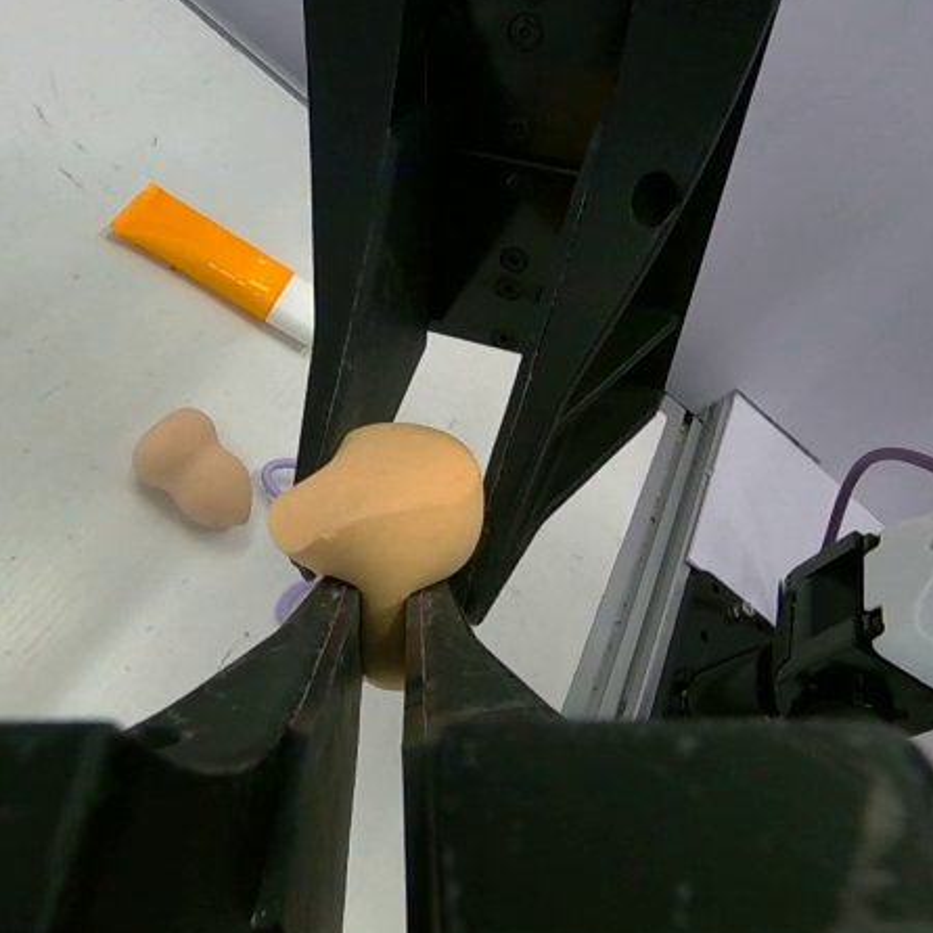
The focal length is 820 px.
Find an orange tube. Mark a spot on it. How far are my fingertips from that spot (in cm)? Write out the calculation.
Where the fingertips would meet: at (388, 590), depth ≈ 14.9 cm
Orange tube: at (203, 249), depth ≈ 42.3 cm
Ahead = object depth − fingertip depth = 42.3 − 14.9 = 27.4 cm
Right of the fingertips ≈ -10.5 cm
Down from the fingertips ≈ -14.5 cm
Total distance = √(ahead² + right² + down²) = √(27.4² + (-10.5)² + (-14.5)²) = 32.7 cm
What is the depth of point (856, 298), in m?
0.559
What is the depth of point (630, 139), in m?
0.128
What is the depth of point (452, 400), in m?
0.490
